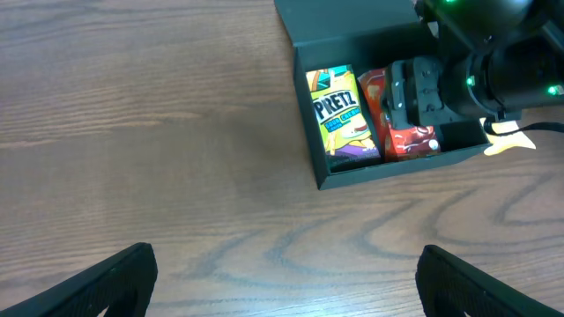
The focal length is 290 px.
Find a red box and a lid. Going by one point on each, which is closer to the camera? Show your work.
Red box: pixel (411, 143), depth ≈ 36.1 cm
Lid: pixel (318, 20), depth ≈ 40.8 cm
Depths: 36.1 < 40.8
Closer: red box
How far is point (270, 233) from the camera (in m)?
0.378
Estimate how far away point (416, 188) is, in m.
0.394
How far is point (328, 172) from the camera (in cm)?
32.0
